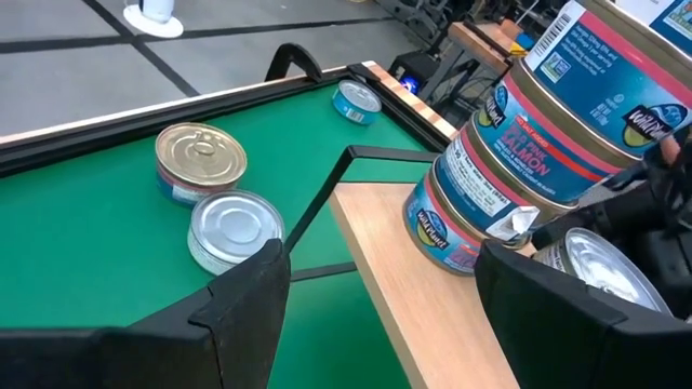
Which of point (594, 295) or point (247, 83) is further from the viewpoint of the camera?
point (247, 83)

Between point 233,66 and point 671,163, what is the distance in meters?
2.176

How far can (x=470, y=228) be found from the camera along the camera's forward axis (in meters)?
0.221

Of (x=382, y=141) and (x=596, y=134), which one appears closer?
(x=596, y=134)

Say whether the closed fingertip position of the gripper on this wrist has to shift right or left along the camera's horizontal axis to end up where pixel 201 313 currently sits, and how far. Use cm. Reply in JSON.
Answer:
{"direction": "left", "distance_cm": 3.7}

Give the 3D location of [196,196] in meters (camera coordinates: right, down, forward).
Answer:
(-0.148, -0.002, 0.337)

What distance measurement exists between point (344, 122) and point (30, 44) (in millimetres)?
1691

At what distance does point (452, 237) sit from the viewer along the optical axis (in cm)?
22.9

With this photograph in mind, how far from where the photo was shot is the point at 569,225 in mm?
430

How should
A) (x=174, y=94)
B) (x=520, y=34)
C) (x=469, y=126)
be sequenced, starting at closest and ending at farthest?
(x=469, y=126) < (x=174, y=94) < (x=520, y=34)

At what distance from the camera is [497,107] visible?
198mm

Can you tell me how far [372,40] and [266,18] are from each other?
1259mm

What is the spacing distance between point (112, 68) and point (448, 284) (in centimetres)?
193.3

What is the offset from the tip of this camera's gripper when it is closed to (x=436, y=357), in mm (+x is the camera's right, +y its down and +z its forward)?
(39, 71, 87)

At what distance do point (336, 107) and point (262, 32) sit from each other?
2.326 m

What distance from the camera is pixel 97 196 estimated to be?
318 mm

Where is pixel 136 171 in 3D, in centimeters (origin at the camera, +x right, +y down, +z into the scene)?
(-21.7, -2.7, 35.4)

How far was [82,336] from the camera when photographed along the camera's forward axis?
3.5 cm

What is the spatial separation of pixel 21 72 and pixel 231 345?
1892 millimetres

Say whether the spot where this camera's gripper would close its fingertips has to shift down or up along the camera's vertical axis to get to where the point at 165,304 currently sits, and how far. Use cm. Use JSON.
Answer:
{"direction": "down", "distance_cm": 6.9}

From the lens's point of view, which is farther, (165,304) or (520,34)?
(520,34)

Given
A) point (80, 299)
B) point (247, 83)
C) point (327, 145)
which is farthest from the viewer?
point (247, 83)

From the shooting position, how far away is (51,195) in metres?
0.300

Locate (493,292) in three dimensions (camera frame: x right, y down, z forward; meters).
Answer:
(0.038, 0.025, 0.093)

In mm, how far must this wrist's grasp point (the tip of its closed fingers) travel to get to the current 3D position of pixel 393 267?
121

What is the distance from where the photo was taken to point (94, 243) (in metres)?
0.291

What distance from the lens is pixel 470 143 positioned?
0.213m
